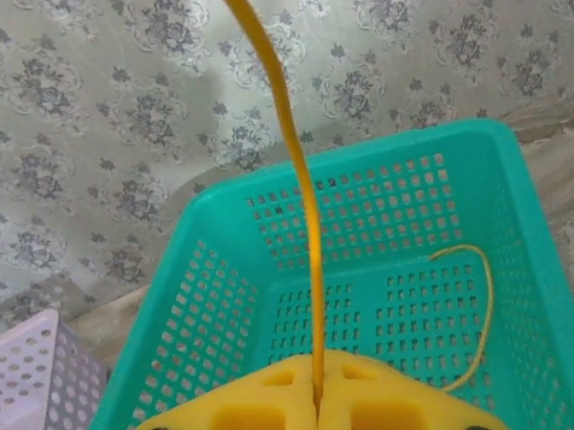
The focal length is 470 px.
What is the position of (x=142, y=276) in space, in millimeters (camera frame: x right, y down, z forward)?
(-156, 66, 521)

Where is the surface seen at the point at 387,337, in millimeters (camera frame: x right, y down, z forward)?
(75, 92, 350)

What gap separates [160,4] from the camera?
36.2 cm

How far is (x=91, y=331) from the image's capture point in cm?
51.1

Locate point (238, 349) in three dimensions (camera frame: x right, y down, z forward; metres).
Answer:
(-0.038, 0.107, 0.381)

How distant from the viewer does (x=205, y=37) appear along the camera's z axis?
0.383 m

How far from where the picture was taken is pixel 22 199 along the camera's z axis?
44.2 cm

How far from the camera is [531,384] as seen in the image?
249mm

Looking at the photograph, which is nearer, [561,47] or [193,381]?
[193,381]

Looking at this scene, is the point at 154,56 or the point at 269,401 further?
the point at 154,56

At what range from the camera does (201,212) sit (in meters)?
0.396

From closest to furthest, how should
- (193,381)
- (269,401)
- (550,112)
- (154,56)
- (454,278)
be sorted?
1. (269,401)
2. (193,381)
3. (454,278)
4. (154,56)
5. (550,112)

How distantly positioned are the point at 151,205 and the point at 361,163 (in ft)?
0.730

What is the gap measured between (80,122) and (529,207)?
1.166 feet

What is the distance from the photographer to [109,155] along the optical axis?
431 mm

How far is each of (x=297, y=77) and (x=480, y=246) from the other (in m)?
0.211

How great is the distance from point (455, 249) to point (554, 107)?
211 mm

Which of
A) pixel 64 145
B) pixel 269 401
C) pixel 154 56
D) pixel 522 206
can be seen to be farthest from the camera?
pixel 64 145

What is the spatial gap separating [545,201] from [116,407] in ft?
1.159

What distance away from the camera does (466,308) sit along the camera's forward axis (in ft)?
1.108

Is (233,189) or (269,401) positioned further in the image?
(233,189)

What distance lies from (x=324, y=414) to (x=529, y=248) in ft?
0.673

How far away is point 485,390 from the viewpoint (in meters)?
0.293
